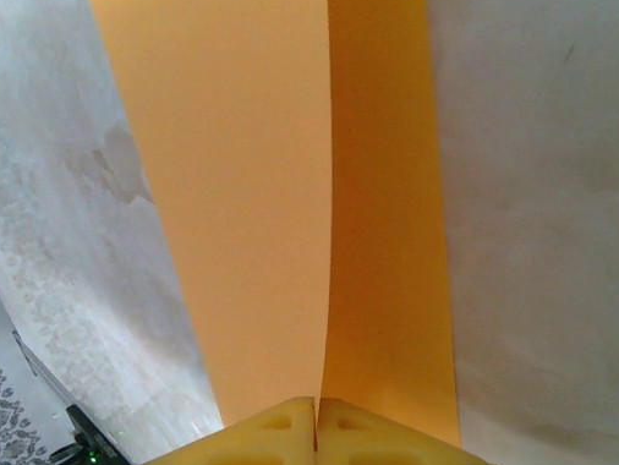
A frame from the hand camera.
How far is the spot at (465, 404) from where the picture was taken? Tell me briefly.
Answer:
4 inches.
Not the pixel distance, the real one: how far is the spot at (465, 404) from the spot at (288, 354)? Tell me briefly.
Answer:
About 2 inches, straight-line.
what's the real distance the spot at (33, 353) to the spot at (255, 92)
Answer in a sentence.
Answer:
That's roughly 25 inches.
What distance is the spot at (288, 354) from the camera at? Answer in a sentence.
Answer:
It's about 5 inches away.
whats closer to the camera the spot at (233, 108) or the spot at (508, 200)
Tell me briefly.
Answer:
Going with the spot at (508, 200).
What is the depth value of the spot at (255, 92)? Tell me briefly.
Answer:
Maybe 4 inches.
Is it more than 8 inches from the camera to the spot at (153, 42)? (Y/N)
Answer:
N.
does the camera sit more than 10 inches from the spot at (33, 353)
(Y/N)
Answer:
Y.
